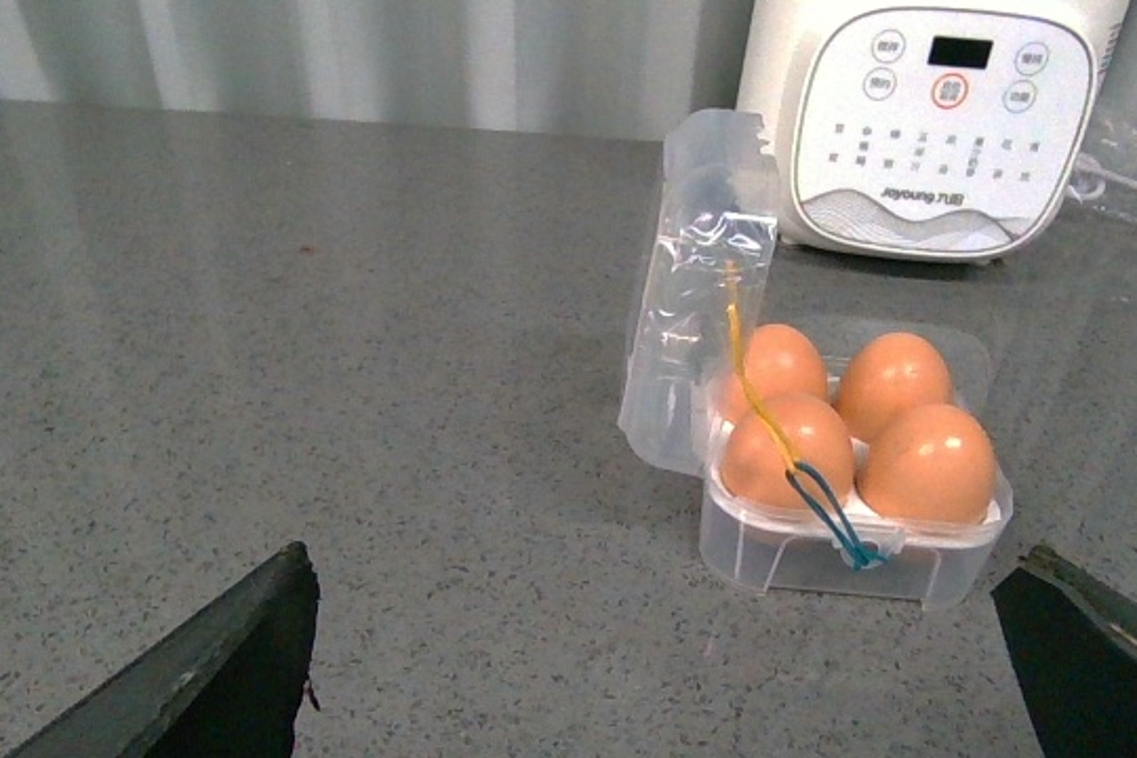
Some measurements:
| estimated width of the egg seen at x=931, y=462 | 3.9cm |
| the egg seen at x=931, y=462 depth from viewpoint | 26.8cm |
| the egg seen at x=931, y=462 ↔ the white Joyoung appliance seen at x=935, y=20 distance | 29.3cm |
